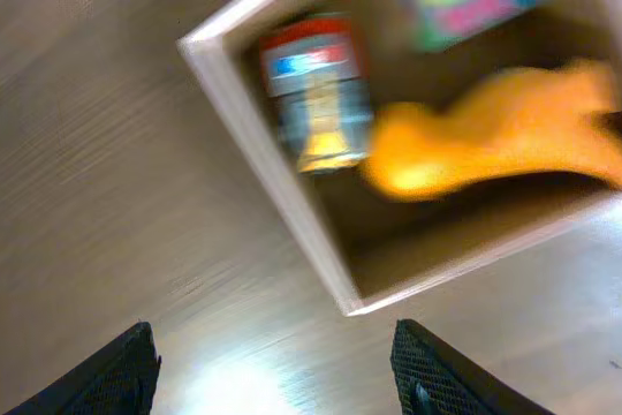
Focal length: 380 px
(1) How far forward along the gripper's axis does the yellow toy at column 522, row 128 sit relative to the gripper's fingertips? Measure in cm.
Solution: 13.0cm along the approach axis.
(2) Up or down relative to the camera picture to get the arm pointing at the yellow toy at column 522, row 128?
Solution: I'd say up.
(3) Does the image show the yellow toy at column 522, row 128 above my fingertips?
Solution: Yes.
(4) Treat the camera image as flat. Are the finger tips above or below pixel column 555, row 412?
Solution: The finger tips appear above pixel column 555, row 412 in the camera image.
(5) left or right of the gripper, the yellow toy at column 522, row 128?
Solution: The answer is right.
